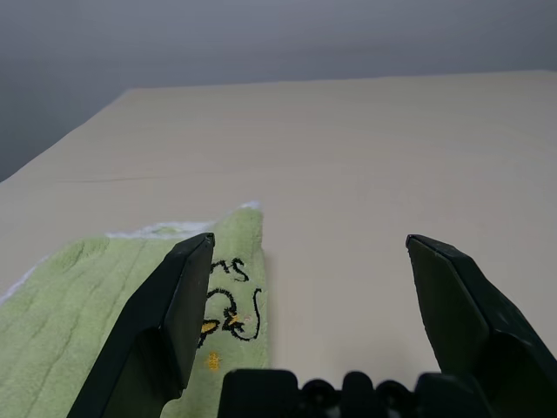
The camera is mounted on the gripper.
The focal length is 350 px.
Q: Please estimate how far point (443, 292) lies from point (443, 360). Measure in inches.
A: 0.7 inches
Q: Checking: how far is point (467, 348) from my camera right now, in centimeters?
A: 7.9 centimeters
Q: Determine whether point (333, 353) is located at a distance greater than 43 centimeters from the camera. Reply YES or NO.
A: NO
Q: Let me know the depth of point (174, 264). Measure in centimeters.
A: 9.5 centimeters
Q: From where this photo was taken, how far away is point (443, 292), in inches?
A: 3.7 inches
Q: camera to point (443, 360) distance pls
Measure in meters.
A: 0.091 meters
